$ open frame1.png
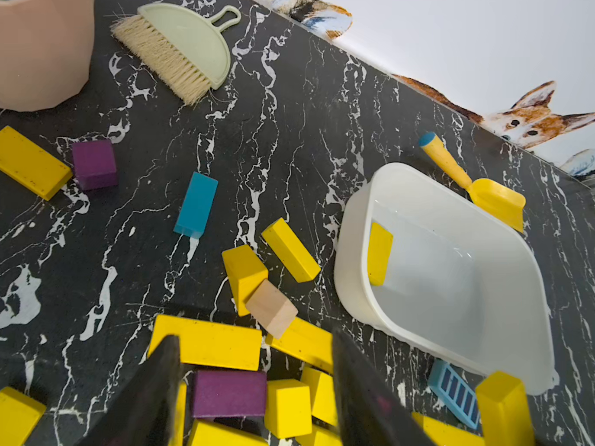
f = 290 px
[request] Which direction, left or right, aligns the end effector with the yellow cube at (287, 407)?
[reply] Should be right.
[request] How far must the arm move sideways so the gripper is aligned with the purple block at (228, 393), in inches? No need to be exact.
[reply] 1 in to the left to line up with the purple block at (228, 393).
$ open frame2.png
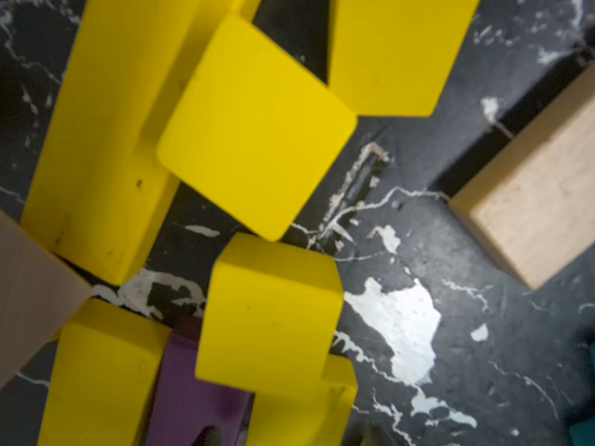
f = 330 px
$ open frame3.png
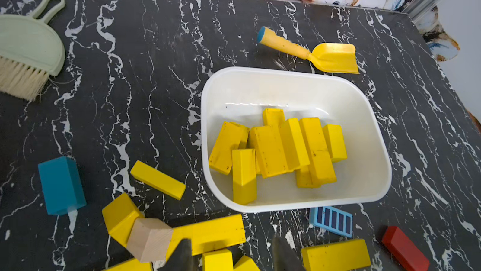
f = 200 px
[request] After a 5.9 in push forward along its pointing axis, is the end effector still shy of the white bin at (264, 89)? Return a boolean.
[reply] true
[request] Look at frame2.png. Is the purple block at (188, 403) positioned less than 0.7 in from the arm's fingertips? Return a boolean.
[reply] false
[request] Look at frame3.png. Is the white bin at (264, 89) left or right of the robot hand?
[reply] My answer: right.
